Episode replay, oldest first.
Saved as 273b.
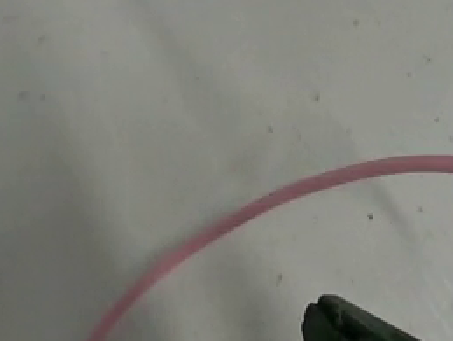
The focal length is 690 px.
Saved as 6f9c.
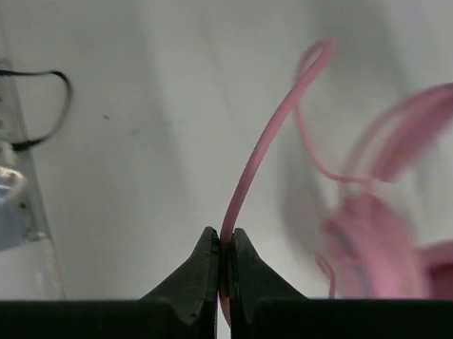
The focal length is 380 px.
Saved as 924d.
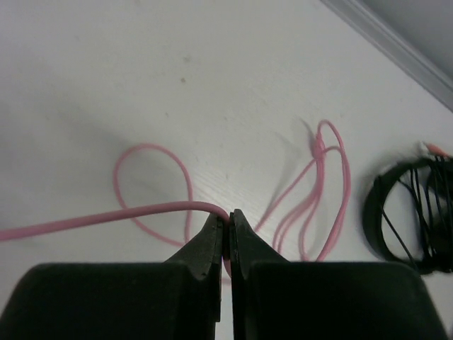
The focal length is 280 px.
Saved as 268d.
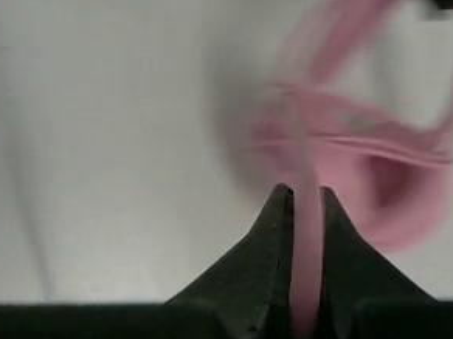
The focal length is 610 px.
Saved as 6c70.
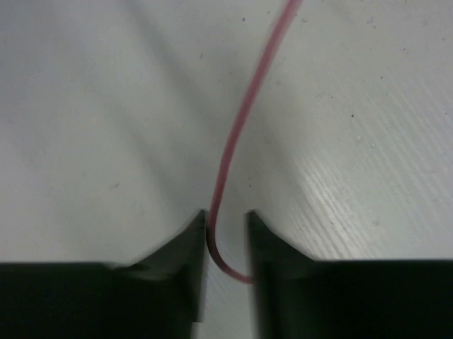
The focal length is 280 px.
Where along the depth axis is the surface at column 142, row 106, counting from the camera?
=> ~7.0 inches.
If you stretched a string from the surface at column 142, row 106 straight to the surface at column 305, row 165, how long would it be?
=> ~4.3 inches.
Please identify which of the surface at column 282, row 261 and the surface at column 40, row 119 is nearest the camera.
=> The surface at column 282, row 261.
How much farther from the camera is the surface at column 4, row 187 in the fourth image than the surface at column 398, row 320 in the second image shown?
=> 15.9 inches.
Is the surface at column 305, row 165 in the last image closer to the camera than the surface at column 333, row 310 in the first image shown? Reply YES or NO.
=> NO.
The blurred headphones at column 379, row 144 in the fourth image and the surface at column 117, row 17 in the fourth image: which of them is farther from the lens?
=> The surface at column 117, row 17 in the fourth image.
